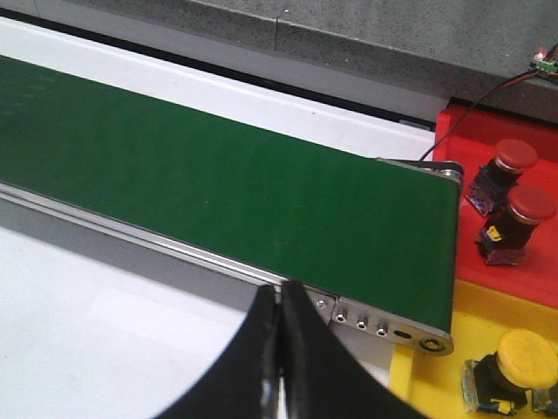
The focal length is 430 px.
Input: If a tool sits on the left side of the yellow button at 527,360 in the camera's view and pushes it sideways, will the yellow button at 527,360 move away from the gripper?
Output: yes
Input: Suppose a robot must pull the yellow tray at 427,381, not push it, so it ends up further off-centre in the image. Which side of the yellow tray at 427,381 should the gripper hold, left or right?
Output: right
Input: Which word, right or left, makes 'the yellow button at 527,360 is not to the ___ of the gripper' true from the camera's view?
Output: left
